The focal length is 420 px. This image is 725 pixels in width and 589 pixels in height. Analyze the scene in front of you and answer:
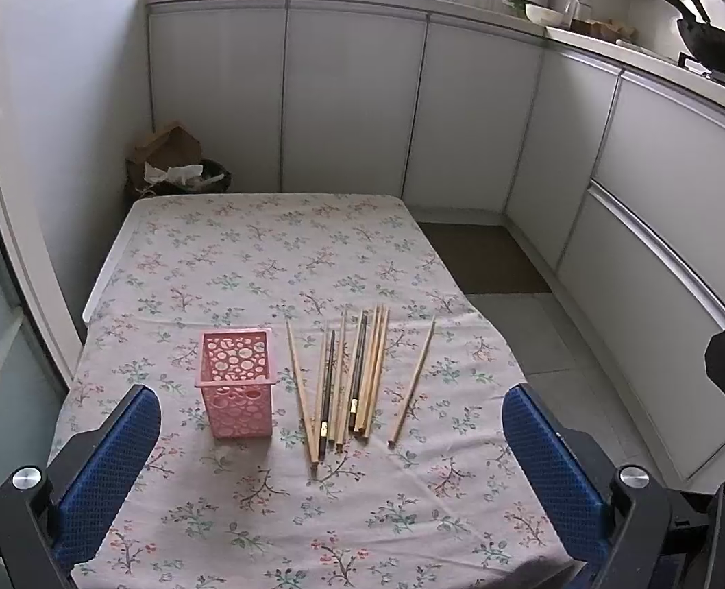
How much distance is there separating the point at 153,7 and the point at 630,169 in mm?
1317

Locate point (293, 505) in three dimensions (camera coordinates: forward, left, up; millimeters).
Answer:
(381, 65, -212)

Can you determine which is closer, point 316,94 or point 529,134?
point 316,94

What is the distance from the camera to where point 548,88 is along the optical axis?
1115 mm

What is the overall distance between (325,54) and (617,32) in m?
1.148

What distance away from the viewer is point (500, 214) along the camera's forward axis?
1.477m

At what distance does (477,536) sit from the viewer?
0.370 m

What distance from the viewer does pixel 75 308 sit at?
2.246 ft

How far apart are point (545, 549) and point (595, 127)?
1.010 m

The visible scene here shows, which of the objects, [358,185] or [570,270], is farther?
[358,185]

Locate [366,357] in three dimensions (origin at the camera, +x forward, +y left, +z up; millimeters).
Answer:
(549, -5, -82)

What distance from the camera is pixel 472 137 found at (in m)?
1.272

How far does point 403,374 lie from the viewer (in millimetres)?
541

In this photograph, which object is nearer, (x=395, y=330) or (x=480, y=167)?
(x=395, y=330)

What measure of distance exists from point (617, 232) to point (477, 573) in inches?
34.40

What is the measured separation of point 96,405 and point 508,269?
1232 millimetres

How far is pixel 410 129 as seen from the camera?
1.228 metres

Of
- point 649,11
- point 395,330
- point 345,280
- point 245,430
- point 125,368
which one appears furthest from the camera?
point 649,11

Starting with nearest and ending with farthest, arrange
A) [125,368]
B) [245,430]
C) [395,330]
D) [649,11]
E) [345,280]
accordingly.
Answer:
[245,430]
[125,368]
[395,330]
[345,280]
[649,11]

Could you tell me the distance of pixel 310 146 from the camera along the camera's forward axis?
1.218 metres

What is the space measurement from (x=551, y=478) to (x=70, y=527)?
0.347 feet

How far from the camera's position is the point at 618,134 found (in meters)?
0.857

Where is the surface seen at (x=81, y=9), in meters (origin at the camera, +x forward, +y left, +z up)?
(0.530, 0.528, 0.539)
